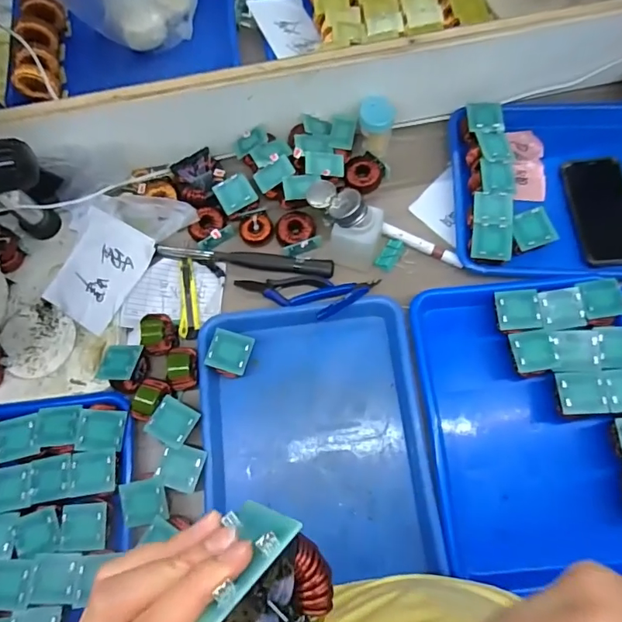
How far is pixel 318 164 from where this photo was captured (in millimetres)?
607

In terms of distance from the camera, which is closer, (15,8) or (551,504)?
(551,504)

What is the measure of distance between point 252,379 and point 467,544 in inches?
11.76

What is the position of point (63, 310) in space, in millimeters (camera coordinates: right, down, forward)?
(-307, 0, 582)

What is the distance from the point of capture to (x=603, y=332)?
51.6cm

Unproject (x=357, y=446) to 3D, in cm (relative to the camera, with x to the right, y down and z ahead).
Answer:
(5.4, 15.6, 54.0)

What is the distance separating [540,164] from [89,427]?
661 millimetres

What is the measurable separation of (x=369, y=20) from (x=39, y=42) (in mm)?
470

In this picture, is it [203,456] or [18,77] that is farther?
[18,77]

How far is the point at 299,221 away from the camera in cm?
61.1

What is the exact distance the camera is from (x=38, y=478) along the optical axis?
0.507 m

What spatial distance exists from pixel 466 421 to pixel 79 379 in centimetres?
45.8

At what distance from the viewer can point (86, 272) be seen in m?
0.588

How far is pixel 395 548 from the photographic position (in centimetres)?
50.5

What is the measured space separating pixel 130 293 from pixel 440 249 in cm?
39.8

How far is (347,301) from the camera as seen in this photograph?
1.779 feet

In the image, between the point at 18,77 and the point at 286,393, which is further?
the point at 18,77

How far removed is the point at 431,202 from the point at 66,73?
22.43 inches

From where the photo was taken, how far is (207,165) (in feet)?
2.053

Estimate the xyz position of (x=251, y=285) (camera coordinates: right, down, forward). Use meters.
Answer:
(-0.078, -0.033, 0.618)

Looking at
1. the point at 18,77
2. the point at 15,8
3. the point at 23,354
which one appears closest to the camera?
the point at 23,354

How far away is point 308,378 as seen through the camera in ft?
1.903

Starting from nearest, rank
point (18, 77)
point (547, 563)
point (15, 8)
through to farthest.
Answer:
point (547, 563), point (18, 77), point (15, 8)
